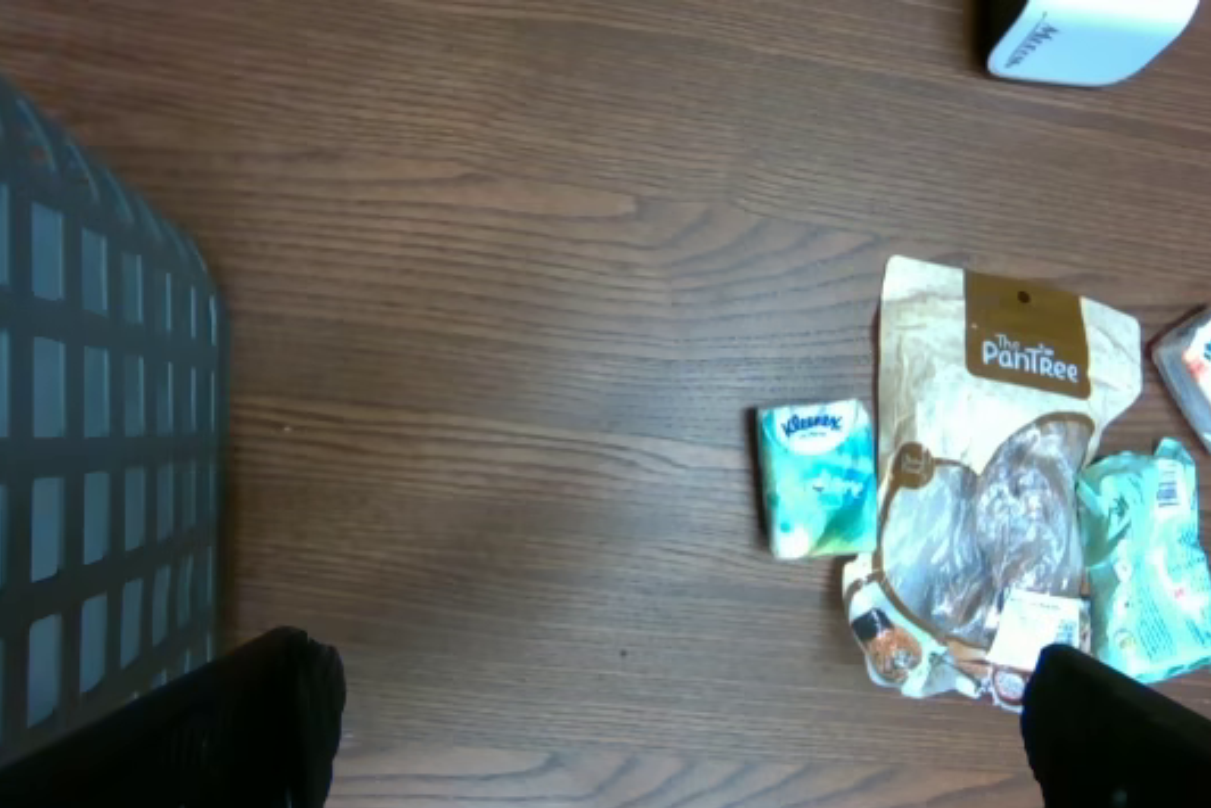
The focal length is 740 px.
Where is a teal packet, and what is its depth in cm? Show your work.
Pixel: (1159, 638)
Edges: (1125, 454), (1165, 676)
Span in pixels = sqrt((1165 - 1125)^2 + (676 - 454)^2) = 226 px
True span: about 11.7 cm
Distance = focal length * true span / span in pixels = 740 * 11.7 / 226 = 38.3 cm
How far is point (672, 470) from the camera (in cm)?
38.1
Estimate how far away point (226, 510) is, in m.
0.35
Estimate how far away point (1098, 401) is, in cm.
38.6
